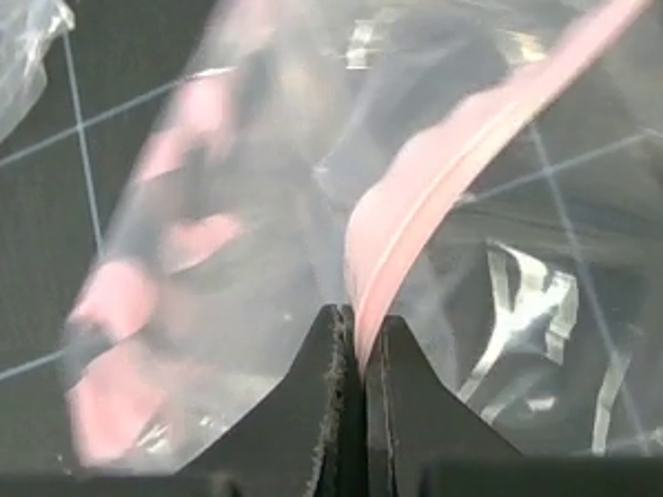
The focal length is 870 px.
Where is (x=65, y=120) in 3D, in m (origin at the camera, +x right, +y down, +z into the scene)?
(-0.133, -0.064, 0.444)

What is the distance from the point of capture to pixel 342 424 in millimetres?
104

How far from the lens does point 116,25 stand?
1.455 feet

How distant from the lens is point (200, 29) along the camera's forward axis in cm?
42.3

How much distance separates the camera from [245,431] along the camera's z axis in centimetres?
9.9

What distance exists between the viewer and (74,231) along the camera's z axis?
0.427m

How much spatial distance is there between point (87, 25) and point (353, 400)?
38.2cm

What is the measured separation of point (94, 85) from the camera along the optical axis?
44.1cm

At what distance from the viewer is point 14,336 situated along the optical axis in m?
0.428

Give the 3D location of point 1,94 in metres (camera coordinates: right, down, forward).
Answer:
(-0.165, -0.077, 0.444)

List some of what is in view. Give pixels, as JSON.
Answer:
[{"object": "zip-top bag", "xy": [515, 116]}]

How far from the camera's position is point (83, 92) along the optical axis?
443mm

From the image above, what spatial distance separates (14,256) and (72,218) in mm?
37
